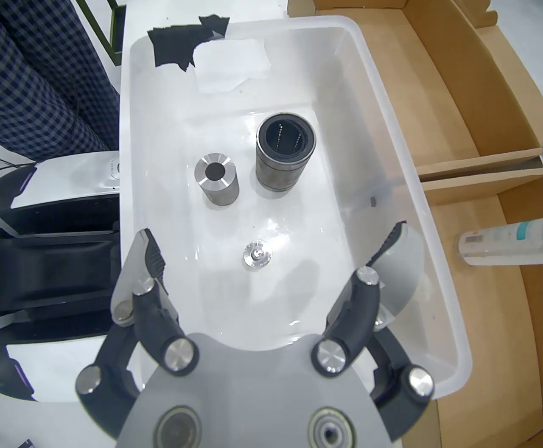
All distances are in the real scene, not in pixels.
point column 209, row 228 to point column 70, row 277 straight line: 503mm
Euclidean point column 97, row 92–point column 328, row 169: 750mm
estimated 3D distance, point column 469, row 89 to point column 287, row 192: 292mm
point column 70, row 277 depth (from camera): 474mm
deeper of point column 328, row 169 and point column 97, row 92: point column 97, row 92
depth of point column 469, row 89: 245mm
